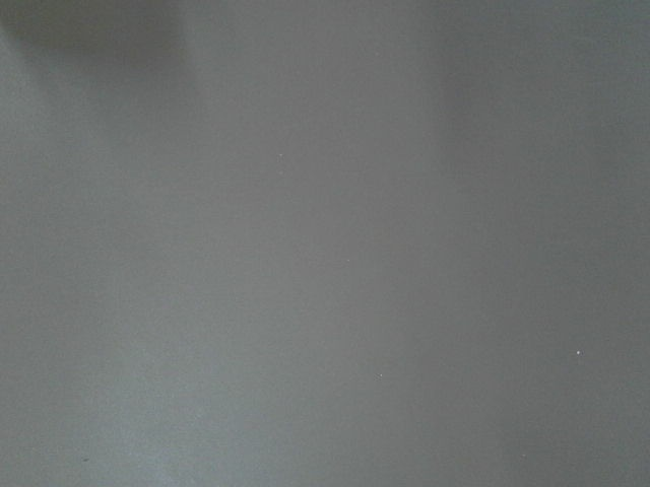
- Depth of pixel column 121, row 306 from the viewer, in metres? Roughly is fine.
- 0.32 metres.
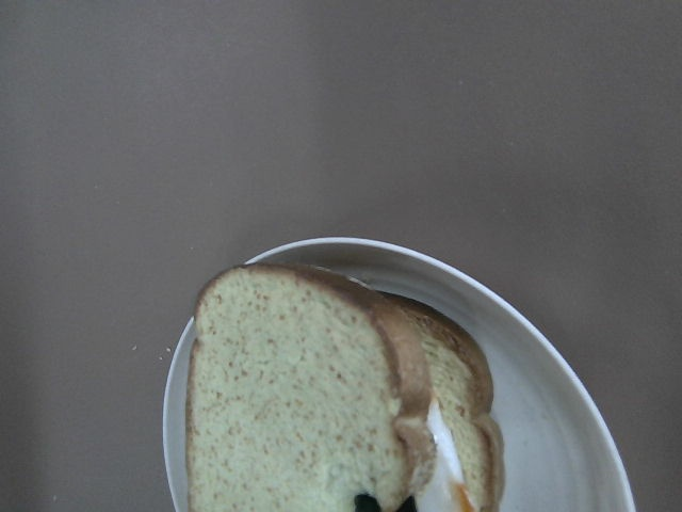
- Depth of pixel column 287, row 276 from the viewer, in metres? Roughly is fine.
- 0.15 metres.
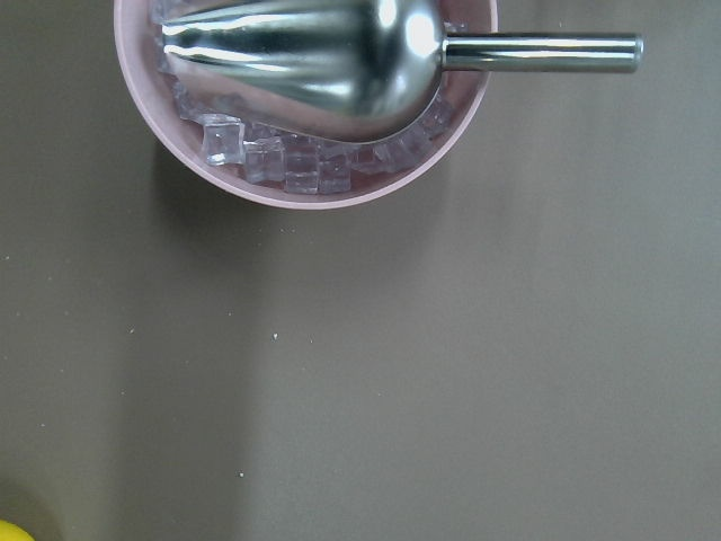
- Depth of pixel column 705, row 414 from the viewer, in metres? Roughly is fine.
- 0.38 metres.
